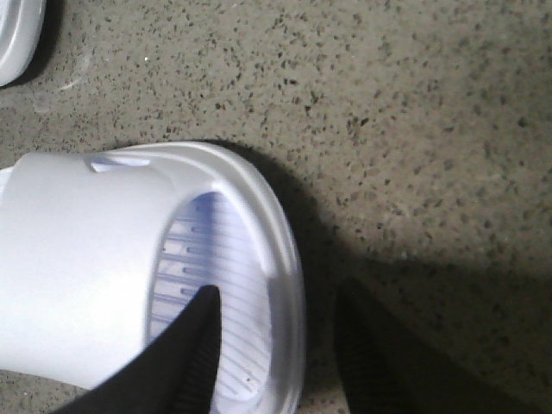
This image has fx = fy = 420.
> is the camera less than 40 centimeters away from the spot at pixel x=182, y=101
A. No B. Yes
B.
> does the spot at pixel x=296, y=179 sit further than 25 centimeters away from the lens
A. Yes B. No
B.
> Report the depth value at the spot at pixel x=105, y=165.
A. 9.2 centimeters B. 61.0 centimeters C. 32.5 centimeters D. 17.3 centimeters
D.
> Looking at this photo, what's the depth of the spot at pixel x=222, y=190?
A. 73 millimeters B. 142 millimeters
B.
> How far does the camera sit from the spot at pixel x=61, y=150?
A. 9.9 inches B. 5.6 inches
A.
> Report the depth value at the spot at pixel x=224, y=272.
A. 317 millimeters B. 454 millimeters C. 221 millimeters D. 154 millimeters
D.
